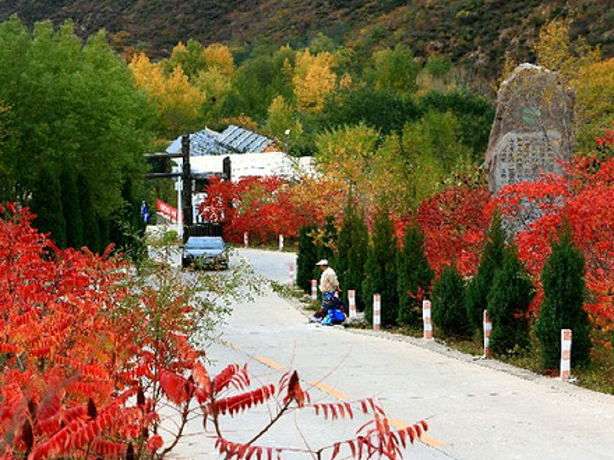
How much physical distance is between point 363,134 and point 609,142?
140 ft

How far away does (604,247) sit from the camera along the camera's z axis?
19291 millimetres

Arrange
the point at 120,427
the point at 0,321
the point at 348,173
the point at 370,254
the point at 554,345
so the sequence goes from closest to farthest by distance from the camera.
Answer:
the point at 120,427 < the point at 0,321 < the point at 554,345 < the point at 370,254 < the point at 348,173

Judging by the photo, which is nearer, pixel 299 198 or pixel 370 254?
pixel 370 254

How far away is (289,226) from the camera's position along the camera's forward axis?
5946 centimetres

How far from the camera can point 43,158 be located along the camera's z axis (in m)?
40.6

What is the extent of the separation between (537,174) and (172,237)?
1244cm

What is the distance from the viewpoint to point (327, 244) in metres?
34.6

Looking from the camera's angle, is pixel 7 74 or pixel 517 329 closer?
pixel 517 329

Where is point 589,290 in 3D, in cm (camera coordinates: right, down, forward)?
(391, 84, 1863)

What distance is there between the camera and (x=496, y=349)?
64.8ft

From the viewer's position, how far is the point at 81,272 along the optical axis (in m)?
19.2

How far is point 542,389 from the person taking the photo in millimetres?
16277

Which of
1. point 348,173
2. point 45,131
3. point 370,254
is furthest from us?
point 348,173

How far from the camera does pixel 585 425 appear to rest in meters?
13.5

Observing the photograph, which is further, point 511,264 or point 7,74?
point 7,74

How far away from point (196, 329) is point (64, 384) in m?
6.63

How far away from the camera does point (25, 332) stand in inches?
399

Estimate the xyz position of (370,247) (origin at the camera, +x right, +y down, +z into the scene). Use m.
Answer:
(1.29, 0.36, 27.34)

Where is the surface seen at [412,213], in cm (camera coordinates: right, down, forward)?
(200, -31, 2557)

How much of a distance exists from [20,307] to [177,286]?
214 centimetres

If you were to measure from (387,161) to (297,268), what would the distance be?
15241 mm

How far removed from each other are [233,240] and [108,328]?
174ft
